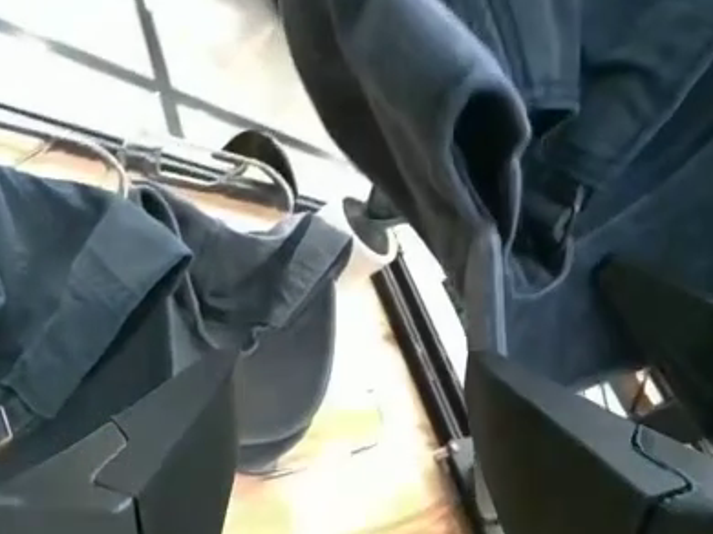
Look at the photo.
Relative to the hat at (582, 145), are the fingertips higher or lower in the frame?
lower
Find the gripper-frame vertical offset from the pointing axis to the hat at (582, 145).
up by 28 millimeters
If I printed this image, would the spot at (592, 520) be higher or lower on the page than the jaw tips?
lower
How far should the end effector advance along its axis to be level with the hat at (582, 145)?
116 millimeters
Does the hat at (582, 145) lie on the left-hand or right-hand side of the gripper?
right
